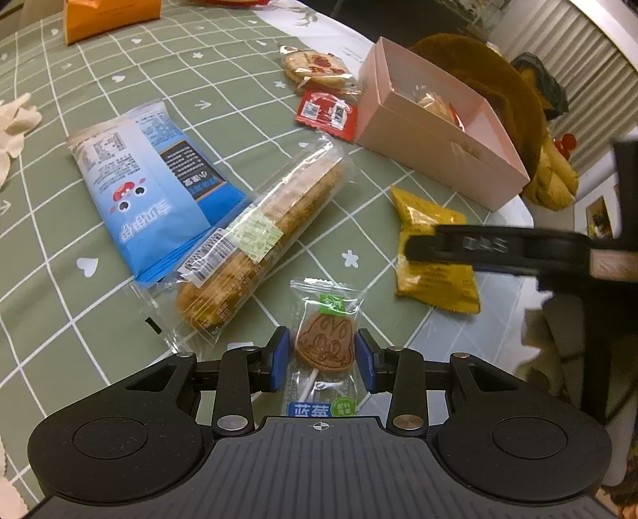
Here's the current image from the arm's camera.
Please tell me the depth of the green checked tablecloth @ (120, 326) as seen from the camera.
0.14m or so.
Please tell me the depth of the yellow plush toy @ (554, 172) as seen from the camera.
1.50m or so.
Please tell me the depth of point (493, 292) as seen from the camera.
0.26m or so.
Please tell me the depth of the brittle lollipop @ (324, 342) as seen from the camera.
0.15m or so.
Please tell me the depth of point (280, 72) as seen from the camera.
0.30m or so.
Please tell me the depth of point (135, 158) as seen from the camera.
0.17m or so.
